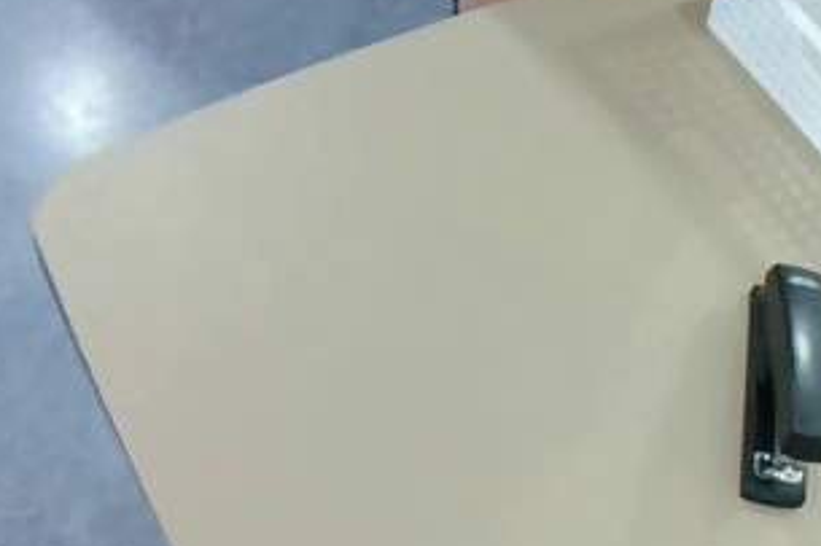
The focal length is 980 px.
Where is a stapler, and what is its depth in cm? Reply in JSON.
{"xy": [798, 383], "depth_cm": 42.7}
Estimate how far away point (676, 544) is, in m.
0.443
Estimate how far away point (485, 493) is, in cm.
44.3
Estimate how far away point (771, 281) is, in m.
0.479
